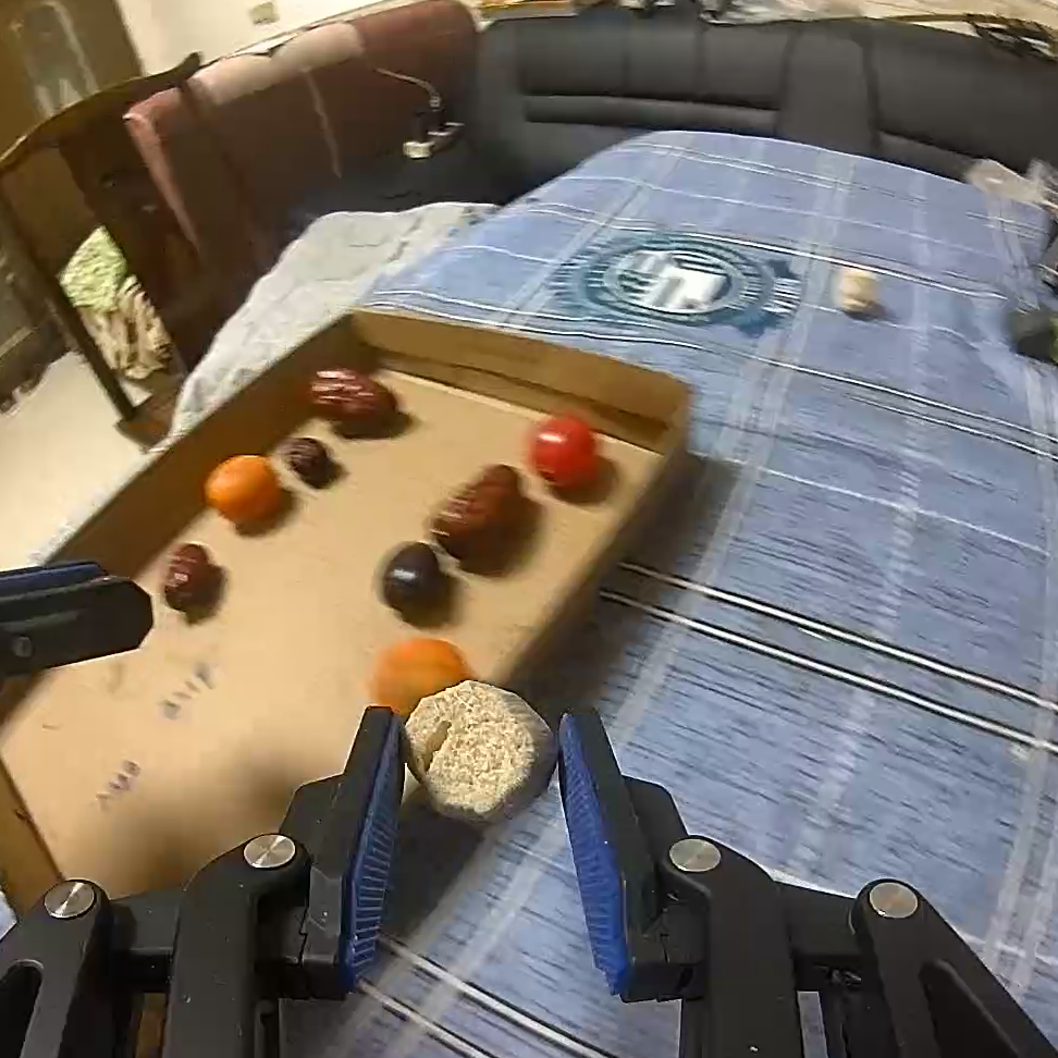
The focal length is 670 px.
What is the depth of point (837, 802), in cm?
16.6
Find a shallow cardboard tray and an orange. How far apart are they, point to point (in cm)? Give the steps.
Shallow cardboard tray: at (124, 772), depth ≈ 21.7 cm
Orange: at (414, 669), depth ≈ 19.6 cm
Gap across the image ≈ 12.2 cm
Depth gap = 21.7 - 19.6 = 2.1 cm
Distance = √(gap across the image² + depth gap²) = √(12.2² + 2.1²) = 12.4 cm
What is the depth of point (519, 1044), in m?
0.142
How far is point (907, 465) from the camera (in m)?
0.238
